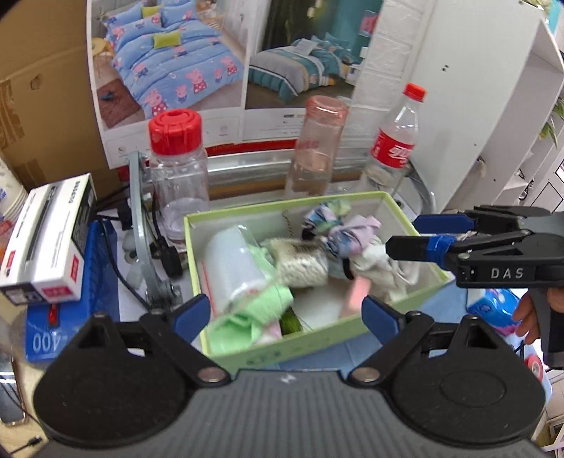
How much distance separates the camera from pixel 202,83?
0.285 m
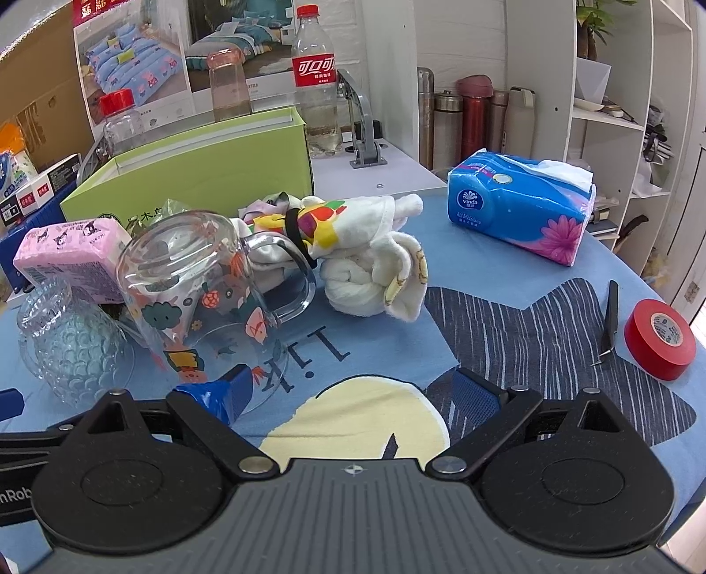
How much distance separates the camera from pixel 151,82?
0.403 m
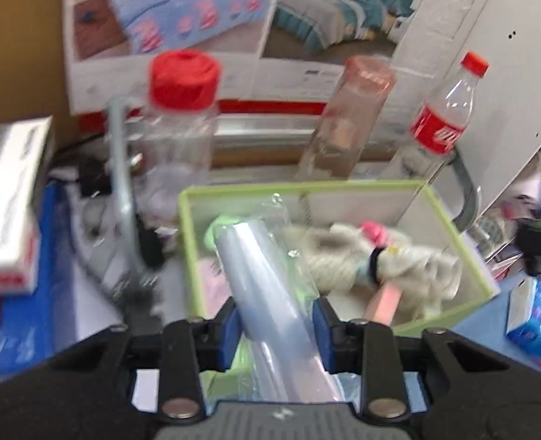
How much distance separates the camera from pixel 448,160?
0.420 m
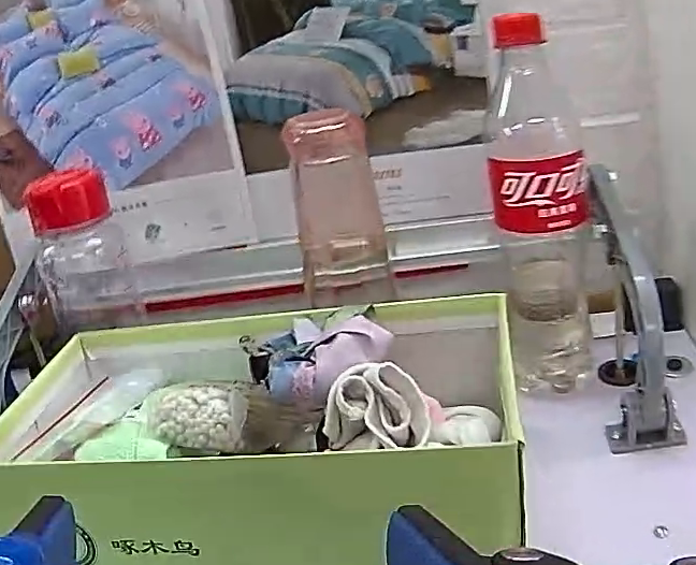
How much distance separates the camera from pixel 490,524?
0.334 m
